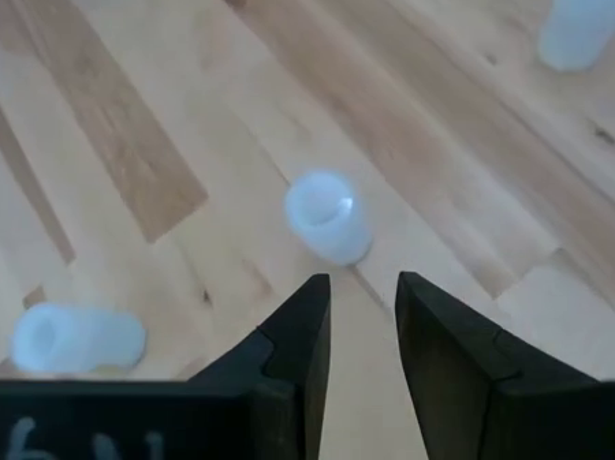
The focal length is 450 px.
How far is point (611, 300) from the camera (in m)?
0.213
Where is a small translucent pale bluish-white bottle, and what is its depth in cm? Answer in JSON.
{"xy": [73, 339], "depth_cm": 20.2}
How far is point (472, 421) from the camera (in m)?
0.064
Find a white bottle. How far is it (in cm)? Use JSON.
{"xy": [321, 202], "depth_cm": 19.2}
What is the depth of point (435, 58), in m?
0.270
